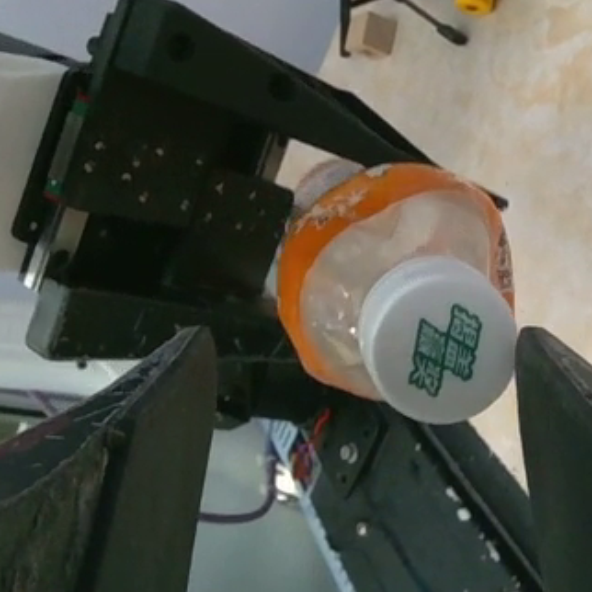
A grasp on the white cap seen at (438, 326) requires a jaw opening of about 1.1 inches.
